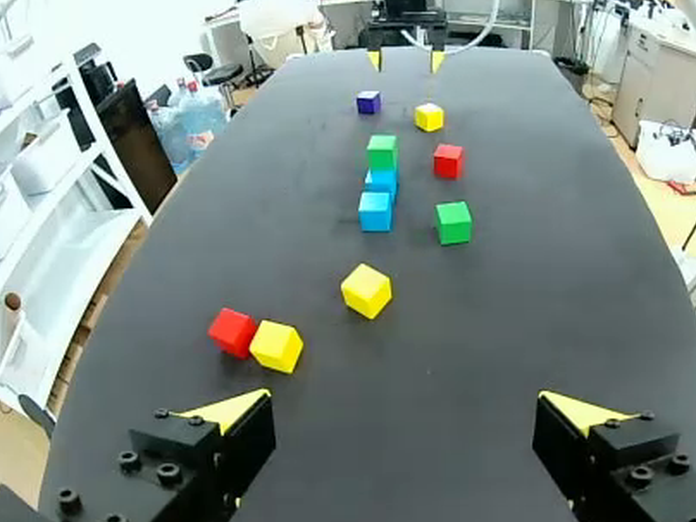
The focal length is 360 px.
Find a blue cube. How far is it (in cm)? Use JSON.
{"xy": [376, 209], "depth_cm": 37.0}
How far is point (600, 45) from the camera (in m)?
1.985
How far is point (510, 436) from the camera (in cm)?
24.1
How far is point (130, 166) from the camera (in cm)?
141.5
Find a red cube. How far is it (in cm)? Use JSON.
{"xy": [231, 329], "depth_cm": 28.4}
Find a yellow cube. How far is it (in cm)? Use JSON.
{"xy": [364, 290], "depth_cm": 30.5}
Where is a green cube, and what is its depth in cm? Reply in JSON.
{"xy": [452, 214], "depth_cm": 35.9}
